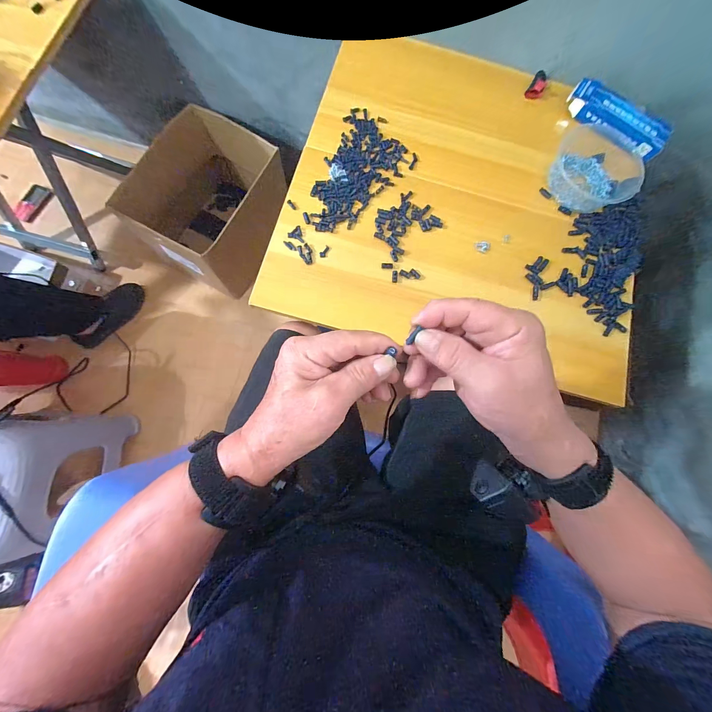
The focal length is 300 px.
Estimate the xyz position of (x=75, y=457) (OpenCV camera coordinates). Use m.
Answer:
(-0.654, 0.237, 0.704)

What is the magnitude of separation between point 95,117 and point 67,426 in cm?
98.1

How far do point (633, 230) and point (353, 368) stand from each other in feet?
1.91

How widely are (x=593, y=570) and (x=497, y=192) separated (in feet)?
1.76

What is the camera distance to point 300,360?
0.21 meters

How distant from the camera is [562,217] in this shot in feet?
1.66

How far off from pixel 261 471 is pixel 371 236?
395mm

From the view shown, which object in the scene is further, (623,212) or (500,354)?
(623,212)

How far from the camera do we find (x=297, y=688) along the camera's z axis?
25.1 centimetres

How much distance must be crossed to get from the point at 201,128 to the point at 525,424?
1.06 meters

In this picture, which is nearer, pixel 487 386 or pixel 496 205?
pixel 487 386

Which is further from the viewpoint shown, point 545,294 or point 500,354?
point 545,294

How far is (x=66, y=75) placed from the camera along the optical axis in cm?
85.0

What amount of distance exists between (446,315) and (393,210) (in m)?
0.35

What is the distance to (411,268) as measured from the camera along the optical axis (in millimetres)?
477

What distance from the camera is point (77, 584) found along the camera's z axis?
18.9 cm

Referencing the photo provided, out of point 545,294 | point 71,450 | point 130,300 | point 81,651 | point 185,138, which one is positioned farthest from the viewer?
point 130,300

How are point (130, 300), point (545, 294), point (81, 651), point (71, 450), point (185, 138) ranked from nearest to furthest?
1. point (81, 651)
2. point (545, 294)
3. point (71, 450)
4. point (185, 138)
5. point (130, 300)

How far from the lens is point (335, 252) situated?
1.561 feet

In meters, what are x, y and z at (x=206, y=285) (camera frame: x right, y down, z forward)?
(-0.475, -0.224, 0.960)

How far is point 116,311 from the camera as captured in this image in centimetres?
93.7

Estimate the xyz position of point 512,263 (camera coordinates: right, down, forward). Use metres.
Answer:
(0.254, -0.149, 0.490)

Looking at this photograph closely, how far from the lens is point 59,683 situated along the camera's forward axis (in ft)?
0.58
